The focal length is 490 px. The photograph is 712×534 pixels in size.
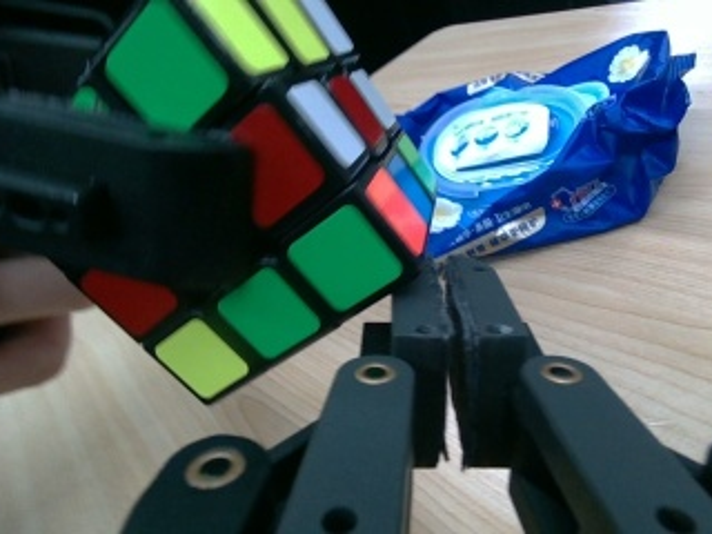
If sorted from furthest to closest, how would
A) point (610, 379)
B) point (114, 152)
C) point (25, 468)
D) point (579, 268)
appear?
point (25, 468), point (579, 268), point (610, 379), point (114, 152)

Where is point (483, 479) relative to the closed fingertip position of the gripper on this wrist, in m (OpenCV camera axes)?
(0.025, 0.066, 0.050)

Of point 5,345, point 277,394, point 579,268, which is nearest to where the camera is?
point 5,345

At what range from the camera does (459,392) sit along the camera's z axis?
0.266ft

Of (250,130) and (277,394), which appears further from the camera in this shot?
(277,394)

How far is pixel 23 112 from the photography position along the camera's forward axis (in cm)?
7.0

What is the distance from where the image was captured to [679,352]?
0.163m

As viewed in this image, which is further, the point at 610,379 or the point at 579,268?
the point at 579,268

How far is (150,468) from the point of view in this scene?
0.768ft

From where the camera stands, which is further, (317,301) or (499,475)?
(499,475)

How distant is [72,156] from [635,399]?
6.80 inches

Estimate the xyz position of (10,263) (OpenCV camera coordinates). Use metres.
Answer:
(-0.089, -0.001, 0.133)

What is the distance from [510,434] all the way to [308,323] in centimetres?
4.7

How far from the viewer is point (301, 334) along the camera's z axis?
10.4 cm

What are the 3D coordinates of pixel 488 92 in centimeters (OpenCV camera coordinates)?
(8.5, -11.2, 30.2)

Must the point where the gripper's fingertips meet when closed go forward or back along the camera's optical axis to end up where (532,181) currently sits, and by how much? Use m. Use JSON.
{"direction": "forward", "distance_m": 0.107}

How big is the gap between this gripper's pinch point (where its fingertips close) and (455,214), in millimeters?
159

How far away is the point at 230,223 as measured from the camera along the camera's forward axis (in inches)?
2.94

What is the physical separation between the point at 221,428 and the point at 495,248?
157 millimetres

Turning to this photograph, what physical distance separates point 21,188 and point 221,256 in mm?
27

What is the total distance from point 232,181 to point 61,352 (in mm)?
120

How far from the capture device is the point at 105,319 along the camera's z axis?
1.213ft

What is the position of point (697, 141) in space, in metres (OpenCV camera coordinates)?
(0.182, -0.067, 0.241)

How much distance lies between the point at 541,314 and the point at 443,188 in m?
0.098

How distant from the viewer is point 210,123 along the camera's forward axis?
87 millimetres

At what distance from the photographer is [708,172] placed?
0.222 meters

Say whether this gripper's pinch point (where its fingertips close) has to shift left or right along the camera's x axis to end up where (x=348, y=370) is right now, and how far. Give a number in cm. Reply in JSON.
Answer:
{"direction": "left", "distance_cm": 2.0}
